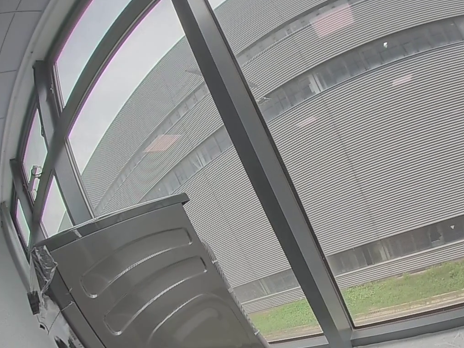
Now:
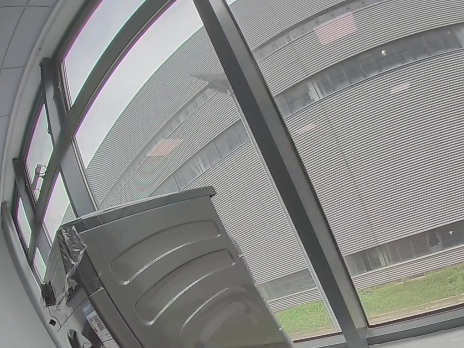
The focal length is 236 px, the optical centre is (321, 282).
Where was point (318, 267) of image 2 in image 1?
[298, 269]
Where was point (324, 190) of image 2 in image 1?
[305, 190]
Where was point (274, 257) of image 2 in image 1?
[259, 256]
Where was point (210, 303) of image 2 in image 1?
[179, 311]
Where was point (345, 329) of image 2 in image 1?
[327, 330]
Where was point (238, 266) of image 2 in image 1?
[210, 272]
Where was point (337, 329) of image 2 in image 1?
[319, 330]
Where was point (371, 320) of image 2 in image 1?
[358, 321]
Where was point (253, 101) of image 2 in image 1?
[229, 103]
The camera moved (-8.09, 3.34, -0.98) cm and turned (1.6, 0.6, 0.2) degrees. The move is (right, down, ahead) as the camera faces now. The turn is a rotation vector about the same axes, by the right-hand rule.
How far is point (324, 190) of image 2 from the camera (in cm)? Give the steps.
In image 1: (305, 190)
Lens distortion: small
Corrected for the turn = (305, 190) rotated by (-1.6, -0.6, -0.2) degrees = (302, 198)
Disparity in x = 302 - 324 = -22 px
Pixels from centre = 302 - 321 = -19 px
Depth = (focal length × move right - pixels from centre × move ahead) / disparity = (236 × (-8.09) - (-19) × (-0.98)) / (-22) = (-1909.24 - 18.62) / (-22) = -1927.86 / (-22) = 87.6 cm
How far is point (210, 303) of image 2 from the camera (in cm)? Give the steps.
In image 1: (179, 311)
Lens distortion: too large to triangulate
Depth by eye ≈ 49.1 cm
